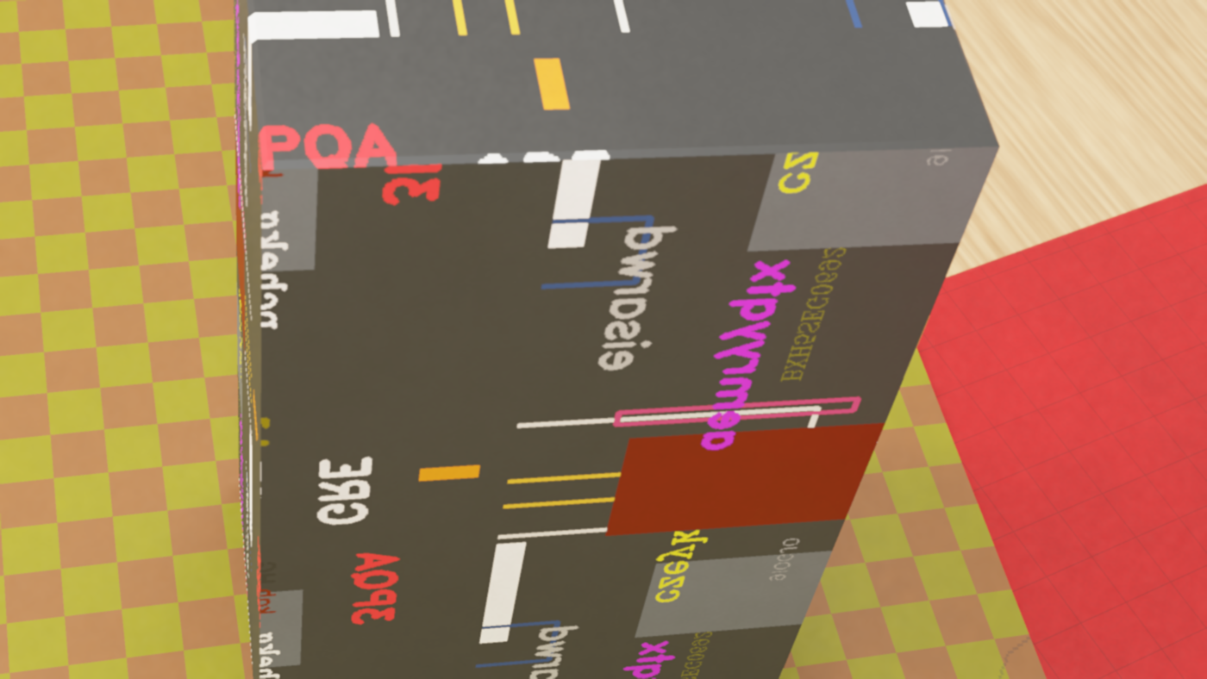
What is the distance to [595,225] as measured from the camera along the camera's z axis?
27.2cm

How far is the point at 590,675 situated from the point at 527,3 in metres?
0.145

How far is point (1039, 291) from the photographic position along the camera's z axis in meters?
0.484

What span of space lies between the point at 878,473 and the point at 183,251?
0.161m

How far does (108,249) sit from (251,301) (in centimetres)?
15.8

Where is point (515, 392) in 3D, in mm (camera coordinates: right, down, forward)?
(-13, 8, 299)

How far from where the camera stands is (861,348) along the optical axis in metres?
0.305

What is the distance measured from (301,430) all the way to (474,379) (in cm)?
2.7

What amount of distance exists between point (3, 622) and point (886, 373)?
186 mm

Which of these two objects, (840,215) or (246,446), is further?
(246,446)

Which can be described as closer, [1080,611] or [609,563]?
[609,563]

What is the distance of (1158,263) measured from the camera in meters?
0.495

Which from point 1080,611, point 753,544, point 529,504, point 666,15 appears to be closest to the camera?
point 666,15

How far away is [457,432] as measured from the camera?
0.305 meters

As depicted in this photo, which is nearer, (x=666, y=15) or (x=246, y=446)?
(x=666, y=15)

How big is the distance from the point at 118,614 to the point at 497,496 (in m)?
0.114

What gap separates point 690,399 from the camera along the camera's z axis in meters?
0.308

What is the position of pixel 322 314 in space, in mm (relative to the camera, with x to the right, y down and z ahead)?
(-38, -3, 277)

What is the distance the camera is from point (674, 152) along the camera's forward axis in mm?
263

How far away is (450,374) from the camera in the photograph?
0.293 metres

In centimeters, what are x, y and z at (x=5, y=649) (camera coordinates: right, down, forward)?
(-11.4, 5.9, 39.1)

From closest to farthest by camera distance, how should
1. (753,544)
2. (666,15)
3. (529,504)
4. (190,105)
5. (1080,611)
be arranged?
(666,15), (529,504), (753,544), (1080,611), (190,105)

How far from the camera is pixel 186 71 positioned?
490 millimetres
